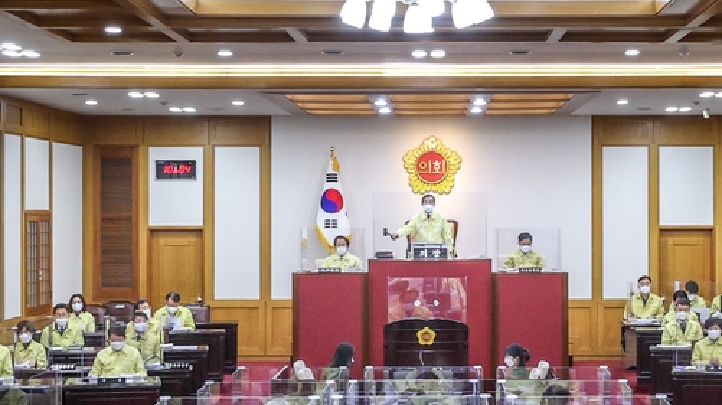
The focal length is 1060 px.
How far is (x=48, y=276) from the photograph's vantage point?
1422 cm

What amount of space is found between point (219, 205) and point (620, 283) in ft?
19.2

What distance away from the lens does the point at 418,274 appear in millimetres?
11739

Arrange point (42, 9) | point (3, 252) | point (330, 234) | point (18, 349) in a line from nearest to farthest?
point (42, 9) → point (18, 349) → point (3, 252) → point (330, 234)

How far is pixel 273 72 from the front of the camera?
11.7 metres

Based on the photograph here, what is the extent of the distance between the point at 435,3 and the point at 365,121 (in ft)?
29.4

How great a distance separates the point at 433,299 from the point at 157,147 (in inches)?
222

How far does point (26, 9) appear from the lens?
850 cm

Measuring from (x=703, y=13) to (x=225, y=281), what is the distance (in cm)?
892

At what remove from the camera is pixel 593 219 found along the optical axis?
1509 centimetres

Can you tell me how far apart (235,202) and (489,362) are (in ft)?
16.9

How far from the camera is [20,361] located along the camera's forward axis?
10014 mm

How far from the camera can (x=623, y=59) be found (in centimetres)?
1092

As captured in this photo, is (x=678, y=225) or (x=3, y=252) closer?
(x=3, y=252)

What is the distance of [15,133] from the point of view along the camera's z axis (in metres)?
13.1

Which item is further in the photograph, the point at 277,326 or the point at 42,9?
the point at 277,326

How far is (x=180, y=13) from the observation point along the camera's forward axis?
871 cm

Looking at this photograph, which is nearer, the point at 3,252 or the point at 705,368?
the point at 705,368

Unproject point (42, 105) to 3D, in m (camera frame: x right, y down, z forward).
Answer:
(-4.06, -1.22, 13.99)

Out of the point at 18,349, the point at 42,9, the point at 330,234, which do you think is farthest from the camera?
the point at 330,234

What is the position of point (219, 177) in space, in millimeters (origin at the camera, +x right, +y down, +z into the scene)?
(-2013, -342, 15454)

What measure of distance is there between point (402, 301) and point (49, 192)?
5.41m

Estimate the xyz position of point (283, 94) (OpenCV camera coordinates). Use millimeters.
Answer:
(-877, -1226, 12284)
